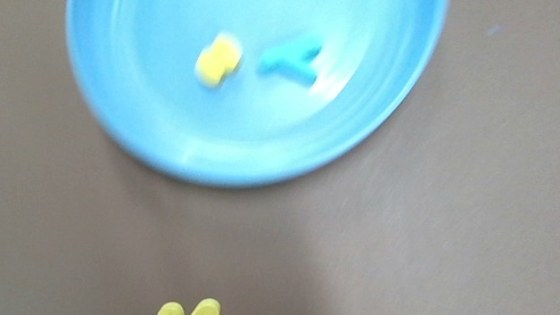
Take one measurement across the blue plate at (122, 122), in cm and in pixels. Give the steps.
True span ≈ 18.5 cm
Edges: (70, 58), (429, 58)
Span in the image = 429 - 70 = 359 px
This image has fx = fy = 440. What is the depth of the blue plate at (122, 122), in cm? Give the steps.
Depth = focal length × true span / span in the image = 440 × 18.5 / 359 = 22.7 cm
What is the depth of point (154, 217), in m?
0.255
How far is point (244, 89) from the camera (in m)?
0.240
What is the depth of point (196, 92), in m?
0.245
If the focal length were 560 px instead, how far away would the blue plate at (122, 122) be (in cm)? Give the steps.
Depth = focal length × true span / span in the image = 560 × 18.5 / 359 = 28.9 cm
